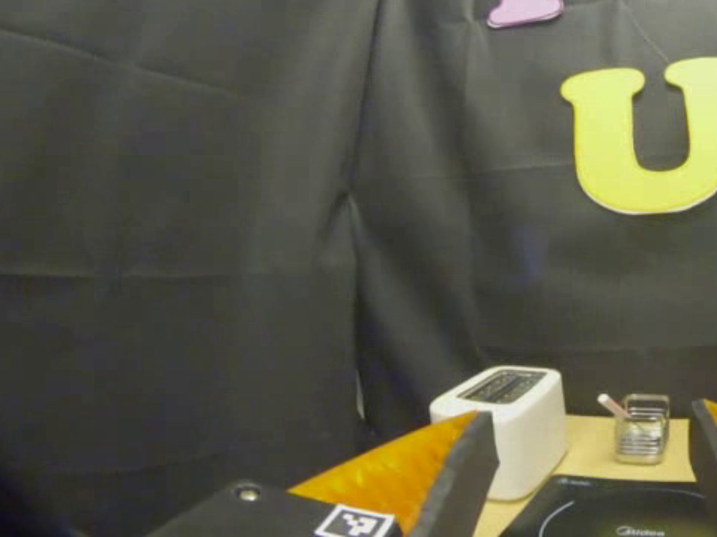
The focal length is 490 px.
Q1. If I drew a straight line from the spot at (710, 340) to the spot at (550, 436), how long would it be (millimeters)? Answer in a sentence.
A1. A straight line from the spot at (710, 340) to the spot at (550, 436) would be 365 millimeters long.

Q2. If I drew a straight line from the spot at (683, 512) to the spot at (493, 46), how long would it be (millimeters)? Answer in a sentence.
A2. A straight line from the spot at (683, 512) to the spot at (493, 46) would be 1056 millimeters long.

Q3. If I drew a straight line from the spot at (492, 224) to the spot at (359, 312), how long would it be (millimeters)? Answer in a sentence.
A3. A straight line from the spot at (492, 224) to the spot at (359, 312) would be 399 millimeters long.

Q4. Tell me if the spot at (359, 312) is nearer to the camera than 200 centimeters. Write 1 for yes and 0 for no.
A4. 1

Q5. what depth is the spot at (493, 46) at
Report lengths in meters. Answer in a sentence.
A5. The camera sees the spot at (493, 46) at a depth of 0.935 meters.

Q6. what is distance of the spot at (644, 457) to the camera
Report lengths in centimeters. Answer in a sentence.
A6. The range from the camera to the spot at (644, 457) is 60.7 centimeters.

